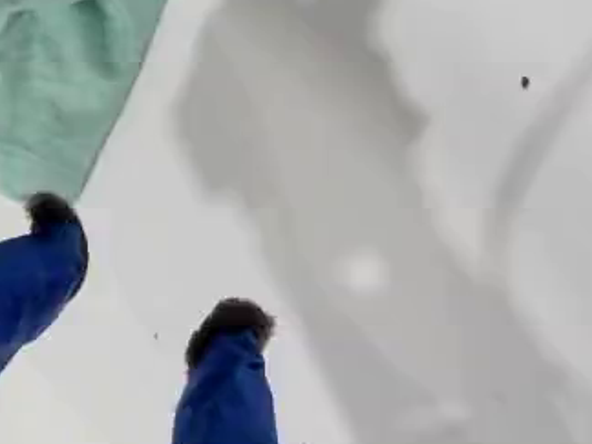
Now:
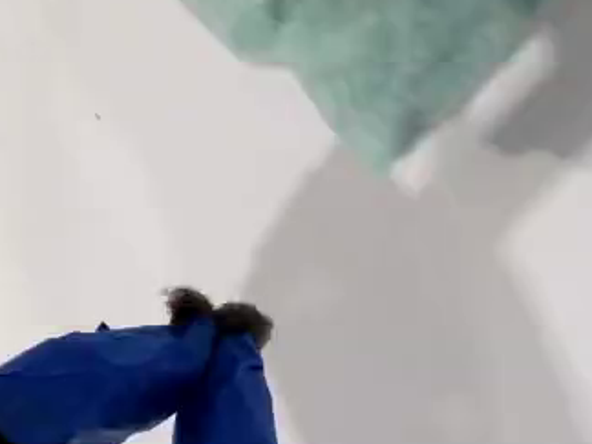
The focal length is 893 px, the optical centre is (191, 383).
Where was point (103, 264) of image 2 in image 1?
out of view
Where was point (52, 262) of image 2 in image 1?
out of view
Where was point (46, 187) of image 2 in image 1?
out of view
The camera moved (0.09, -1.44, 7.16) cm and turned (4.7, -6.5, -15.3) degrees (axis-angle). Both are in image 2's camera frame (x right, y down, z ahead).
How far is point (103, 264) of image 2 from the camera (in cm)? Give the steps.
Same point in image 1: out of view, so can't triangulate
Depth: about 23.9 cm
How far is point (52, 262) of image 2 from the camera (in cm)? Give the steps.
Same point in image 1: out of view, so can't triangulate
Depth: about 25.1 cm
